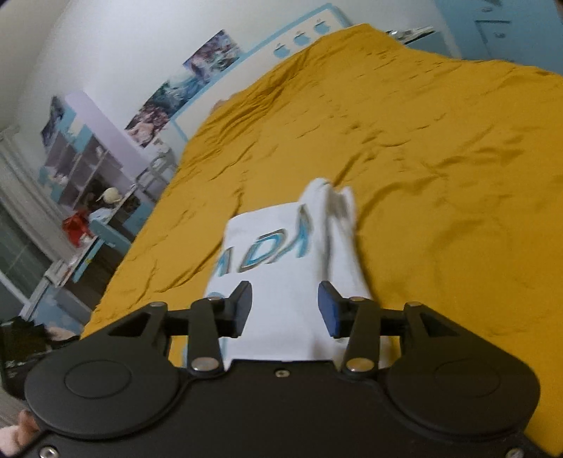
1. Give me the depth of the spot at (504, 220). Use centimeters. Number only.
15
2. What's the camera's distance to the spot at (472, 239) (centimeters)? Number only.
17
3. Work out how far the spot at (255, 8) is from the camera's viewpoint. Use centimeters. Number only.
134
